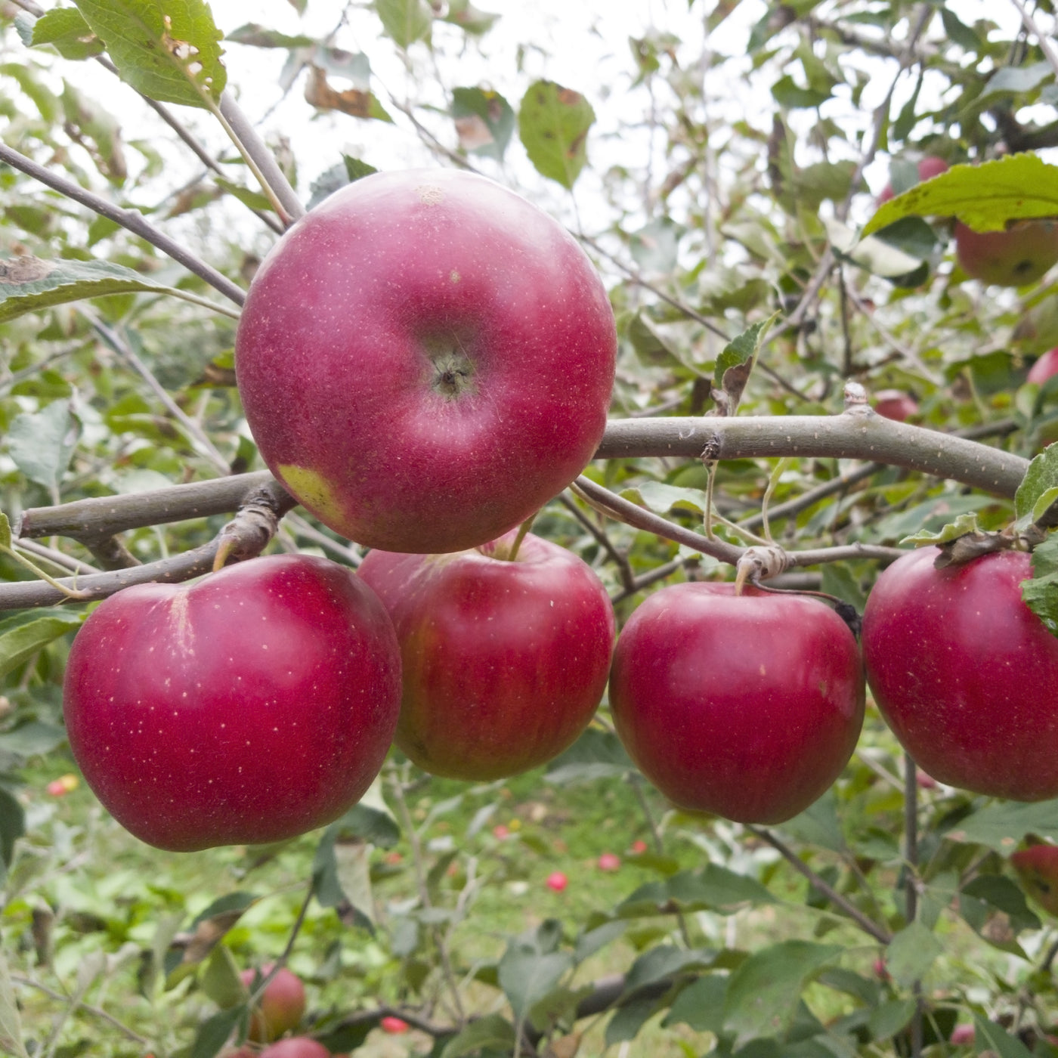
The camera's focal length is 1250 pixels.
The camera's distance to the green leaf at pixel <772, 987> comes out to 20.8 inches.
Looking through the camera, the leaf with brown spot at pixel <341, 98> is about 22.0 inches away.
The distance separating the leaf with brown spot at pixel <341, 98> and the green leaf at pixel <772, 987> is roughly 16.9 inches.
